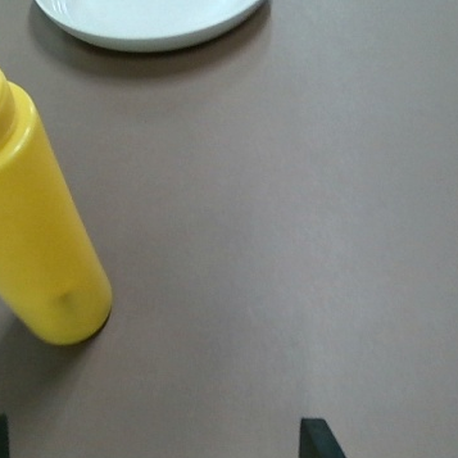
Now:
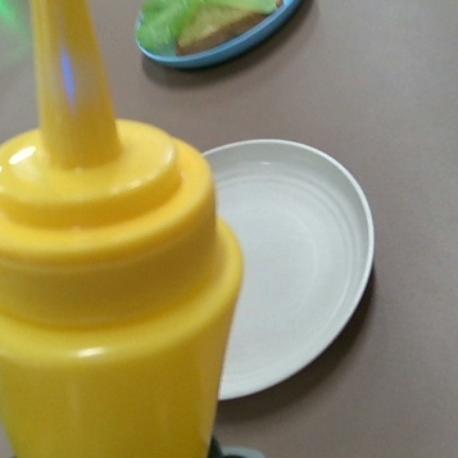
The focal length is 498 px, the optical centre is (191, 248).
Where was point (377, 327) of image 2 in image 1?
[263, 35]
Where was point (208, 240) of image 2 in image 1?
moved
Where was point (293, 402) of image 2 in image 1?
[185, 67]
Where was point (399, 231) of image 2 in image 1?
out of view
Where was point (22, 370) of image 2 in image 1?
moved
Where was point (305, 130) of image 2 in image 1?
out of view
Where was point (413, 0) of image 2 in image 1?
out of view
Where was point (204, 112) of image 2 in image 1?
out of view
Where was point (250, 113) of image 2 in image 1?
out of view
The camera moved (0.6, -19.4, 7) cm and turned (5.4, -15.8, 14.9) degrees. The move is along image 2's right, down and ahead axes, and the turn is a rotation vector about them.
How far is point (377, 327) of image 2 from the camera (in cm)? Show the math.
Match in image 1: (263, 35)
Lens distortion: small
Corrected for the turn = (263, 35) rotated by (-5.4, 15.8, -14.9) degrees = (350, 47)
Disparity in y = 47 - 327 = -280 px
Pixels from centre = 47 - 248 = -201 px
Depth = (focal length * move down - pixels from centre * move ahead) / disparity = (498 * (-19.4) - (-201) * 7) / (-280) = (-9661.2 - (-1407)) / (-280) = -8254.2 / (-280) = 29.5 cm
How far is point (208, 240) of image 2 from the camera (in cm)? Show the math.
Match in image 1: it moved, so can't triangulate
Estimated depth ≈ 6.9 cm
